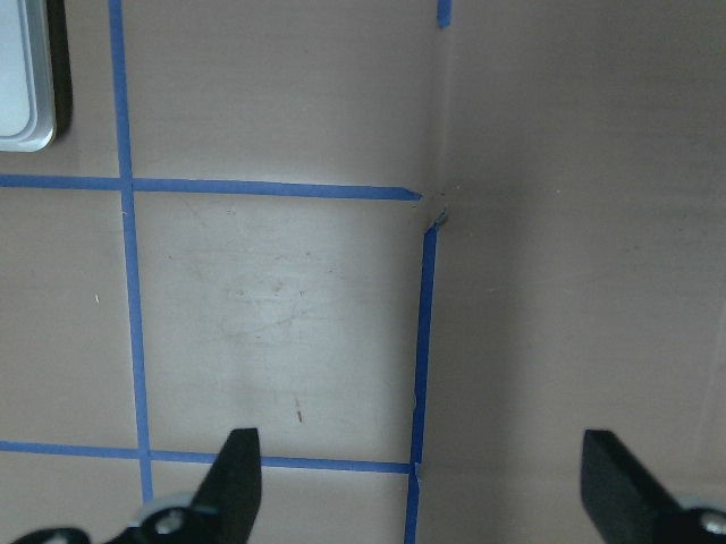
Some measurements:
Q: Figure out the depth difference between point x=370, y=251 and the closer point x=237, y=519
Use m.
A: 0.315
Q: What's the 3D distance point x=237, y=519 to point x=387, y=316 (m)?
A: 0.331
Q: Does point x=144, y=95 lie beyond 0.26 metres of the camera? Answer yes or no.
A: yes
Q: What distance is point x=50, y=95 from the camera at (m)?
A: 0.391
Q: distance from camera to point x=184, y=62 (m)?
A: 0.392
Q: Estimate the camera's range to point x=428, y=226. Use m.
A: 0.420
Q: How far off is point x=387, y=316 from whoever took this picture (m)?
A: 0.440
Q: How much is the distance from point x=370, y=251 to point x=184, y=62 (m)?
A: 0.198
